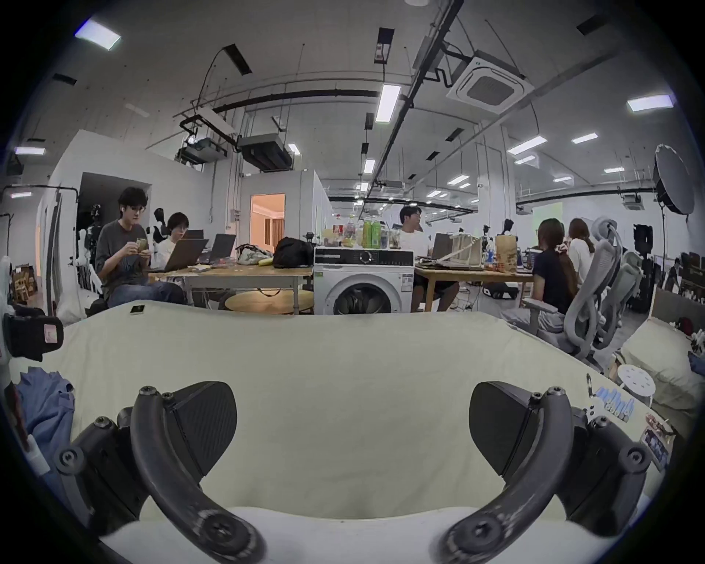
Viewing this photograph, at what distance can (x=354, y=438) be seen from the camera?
0.886ft

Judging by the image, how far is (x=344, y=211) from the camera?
7.685m

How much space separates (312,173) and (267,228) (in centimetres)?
225.2

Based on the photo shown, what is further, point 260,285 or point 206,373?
point 260,285

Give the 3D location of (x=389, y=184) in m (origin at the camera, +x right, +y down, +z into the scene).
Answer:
(1.460, -3.855, 7.586)

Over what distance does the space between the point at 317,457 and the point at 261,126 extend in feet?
25.223

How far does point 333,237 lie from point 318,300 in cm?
46.6

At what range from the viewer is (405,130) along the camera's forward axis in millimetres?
5829

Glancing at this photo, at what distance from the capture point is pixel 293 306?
1259mm

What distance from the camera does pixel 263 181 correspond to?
548.3 cm

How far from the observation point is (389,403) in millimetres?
354

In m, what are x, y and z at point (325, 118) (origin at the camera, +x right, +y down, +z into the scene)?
(-0.876, -5.272, 5.344)

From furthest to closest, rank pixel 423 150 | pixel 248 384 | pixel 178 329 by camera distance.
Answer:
pixel 423 150 > pixel 178 329 > pixel 248 384

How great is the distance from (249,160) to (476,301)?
618.4 cm

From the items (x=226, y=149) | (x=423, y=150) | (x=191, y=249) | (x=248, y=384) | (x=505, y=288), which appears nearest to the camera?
(x=248, y=384)

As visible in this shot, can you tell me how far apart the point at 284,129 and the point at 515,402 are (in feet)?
26.036

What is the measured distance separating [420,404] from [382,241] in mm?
975

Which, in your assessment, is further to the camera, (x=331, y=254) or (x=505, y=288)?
(x=505, y=288)

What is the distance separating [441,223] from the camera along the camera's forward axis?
293.18 inches

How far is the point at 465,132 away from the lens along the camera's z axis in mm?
5332

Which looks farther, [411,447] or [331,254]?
[331,254]

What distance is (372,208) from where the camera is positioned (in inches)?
302.98

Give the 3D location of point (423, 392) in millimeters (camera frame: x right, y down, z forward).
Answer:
(148, 230, 382)
